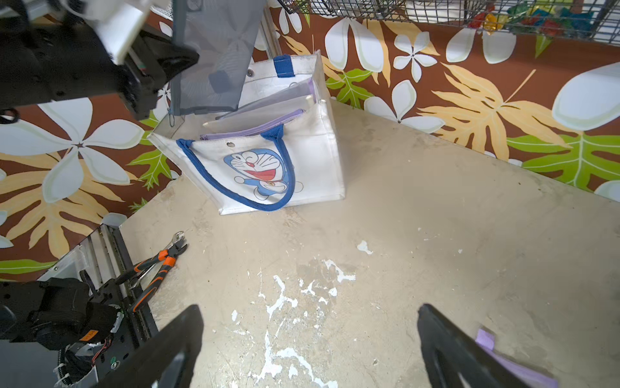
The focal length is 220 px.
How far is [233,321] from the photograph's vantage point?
40.7cm

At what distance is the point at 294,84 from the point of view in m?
0.436

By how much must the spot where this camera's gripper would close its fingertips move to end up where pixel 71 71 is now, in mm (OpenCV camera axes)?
(-211, -151, 97)

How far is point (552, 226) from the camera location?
372 millimetres

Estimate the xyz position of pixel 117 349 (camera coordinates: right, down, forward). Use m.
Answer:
(-0.368, 0.280, 0.418)

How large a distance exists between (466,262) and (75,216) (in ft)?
3.003

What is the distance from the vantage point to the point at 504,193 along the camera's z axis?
421 mm

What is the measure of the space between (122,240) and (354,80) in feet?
2.496

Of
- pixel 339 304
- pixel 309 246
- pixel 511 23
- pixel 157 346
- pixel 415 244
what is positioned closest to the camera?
pixel 157 346

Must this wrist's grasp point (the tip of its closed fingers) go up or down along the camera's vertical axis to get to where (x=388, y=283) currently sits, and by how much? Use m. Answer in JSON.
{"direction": "down", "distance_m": 0.096}

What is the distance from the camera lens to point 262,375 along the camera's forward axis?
35.1cm

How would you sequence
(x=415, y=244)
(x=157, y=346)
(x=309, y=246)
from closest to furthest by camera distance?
(x=157, y=346), (x=415, y=244), (x=309, y=246)

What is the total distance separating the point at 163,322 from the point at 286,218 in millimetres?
311

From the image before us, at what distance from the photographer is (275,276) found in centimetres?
43.4

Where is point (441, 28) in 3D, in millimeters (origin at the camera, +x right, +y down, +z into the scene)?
(248, -285, 404)

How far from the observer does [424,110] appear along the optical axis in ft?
1.745

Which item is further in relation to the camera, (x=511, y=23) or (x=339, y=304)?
(x=339, y=304)

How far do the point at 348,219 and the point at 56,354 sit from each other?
2.150 ft

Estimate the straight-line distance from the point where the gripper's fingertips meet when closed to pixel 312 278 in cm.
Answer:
33.6

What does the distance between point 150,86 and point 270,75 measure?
272mm

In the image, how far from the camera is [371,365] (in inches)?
12.84

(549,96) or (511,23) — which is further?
(549,96)

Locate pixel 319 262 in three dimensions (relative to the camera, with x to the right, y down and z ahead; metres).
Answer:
(0.021, 0.127, 0.429)

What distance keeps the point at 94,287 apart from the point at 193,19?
572mm

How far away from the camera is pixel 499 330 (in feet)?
1.032

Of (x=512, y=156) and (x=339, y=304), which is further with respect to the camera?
(x=512, y=156)

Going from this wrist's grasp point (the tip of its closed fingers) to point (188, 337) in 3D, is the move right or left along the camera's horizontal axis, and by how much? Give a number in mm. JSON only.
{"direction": "left", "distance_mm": 48}
